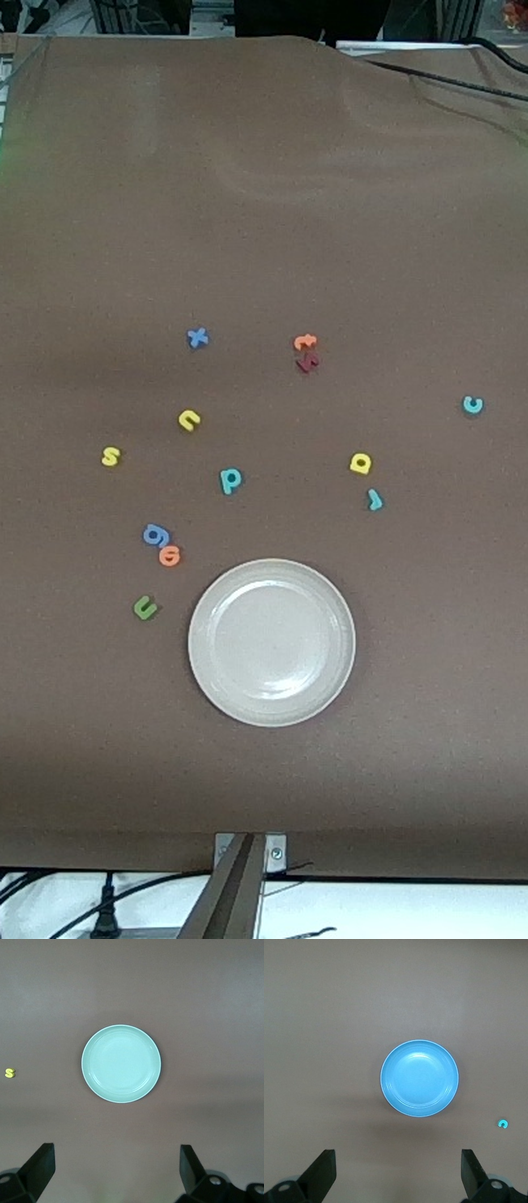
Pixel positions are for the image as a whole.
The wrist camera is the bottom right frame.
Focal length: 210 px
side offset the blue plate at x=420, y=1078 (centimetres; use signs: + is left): -3.0
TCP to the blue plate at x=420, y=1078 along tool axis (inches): 15.7
